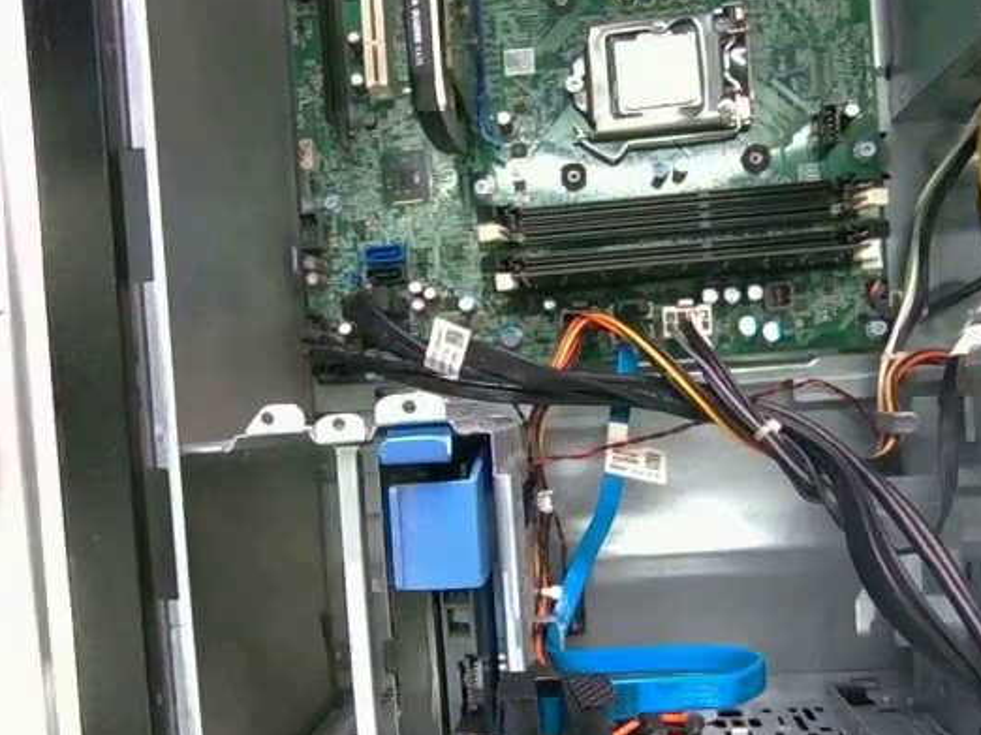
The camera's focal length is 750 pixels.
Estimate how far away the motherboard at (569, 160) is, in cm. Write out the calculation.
True size ≈ 24.5 cm
Endpoints: (297, 160), (882, 160)
Size in pixels = 882 − 297 = 585 px
Distance = focal length × true size ÷ size in pixels = 750 × 24.5 ÷ 585 = 31.4 cm
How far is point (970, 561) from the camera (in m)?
0.307
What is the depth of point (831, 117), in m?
0.295
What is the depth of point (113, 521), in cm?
17.3
